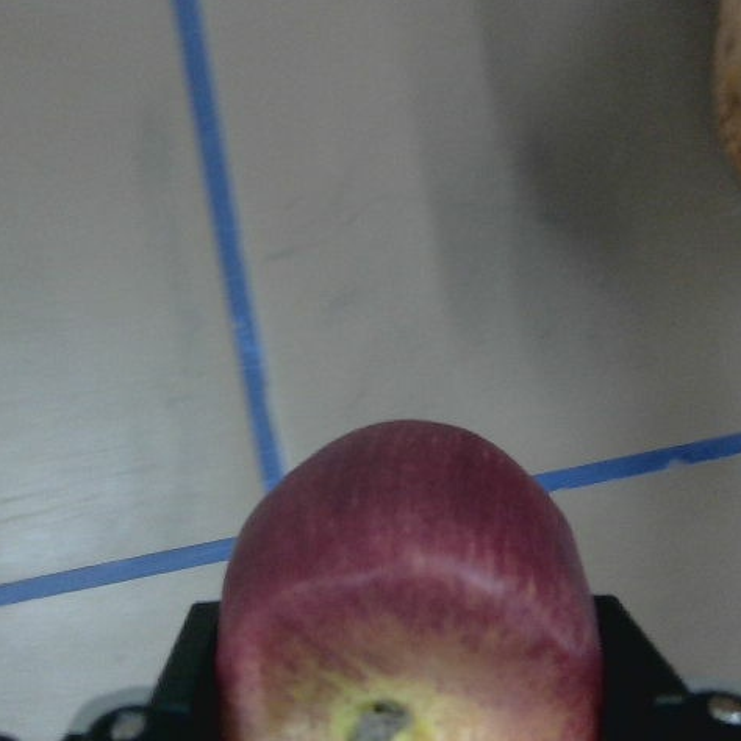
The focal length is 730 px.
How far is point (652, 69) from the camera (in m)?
0.29
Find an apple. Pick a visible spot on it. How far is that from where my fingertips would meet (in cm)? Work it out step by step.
Where the fingertips would meet: pixel (400, 627), depth ~ 16.0 cm
Apple: pixel (408, 601), depth ~ 11.7 cm
Forward = object depth - fingertip depth = 11.7 - 16.0 = -4.3 cm
Right of the fingertips ~ -0.2 cm
Down from the fingertips ~ -2.0 cm
Total distance = sqrt(forward**2 + right**2 + down**2) = sqrt((-4.3)**2 + (-0.2)**2 + (-2.0)**2) = 4.7 cm
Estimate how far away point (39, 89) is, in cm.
27.3
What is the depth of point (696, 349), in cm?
31.5
